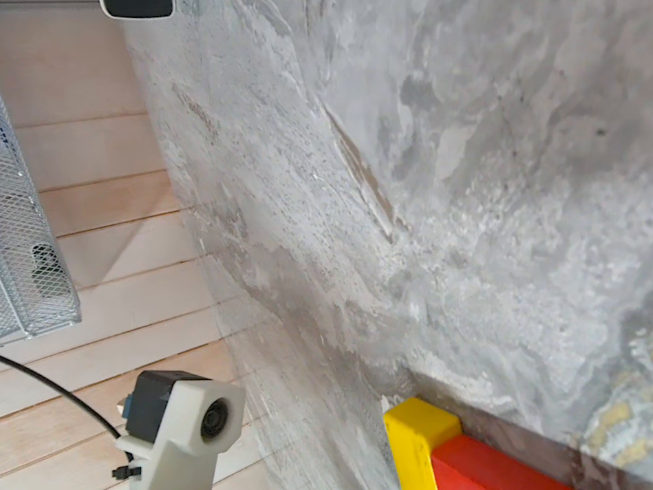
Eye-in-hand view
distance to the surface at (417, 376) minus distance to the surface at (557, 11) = 8.3 centimeters
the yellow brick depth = 14.3 centimeters
